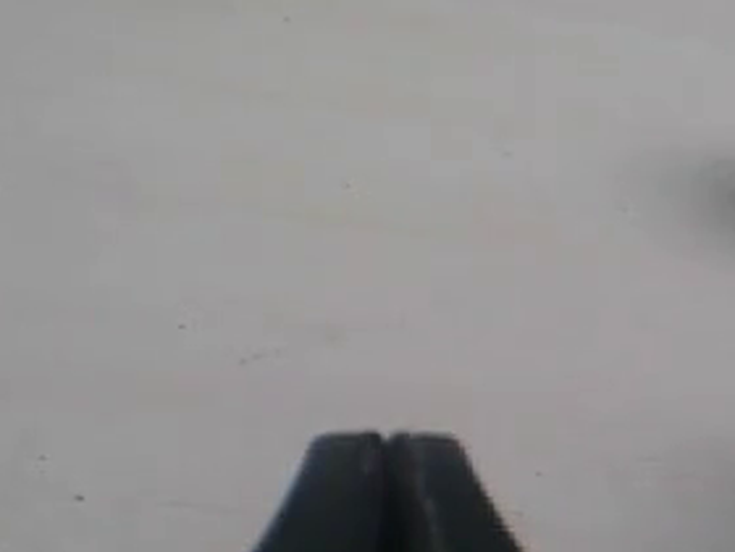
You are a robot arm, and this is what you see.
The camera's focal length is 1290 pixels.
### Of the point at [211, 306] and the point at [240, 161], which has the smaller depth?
The point at [211, 306]

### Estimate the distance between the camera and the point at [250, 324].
0.394 m

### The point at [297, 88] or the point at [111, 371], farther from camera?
The point at [297, 88]

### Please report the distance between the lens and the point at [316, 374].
0.381 m

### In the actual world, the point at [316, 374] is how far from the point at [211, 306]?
0.042 m

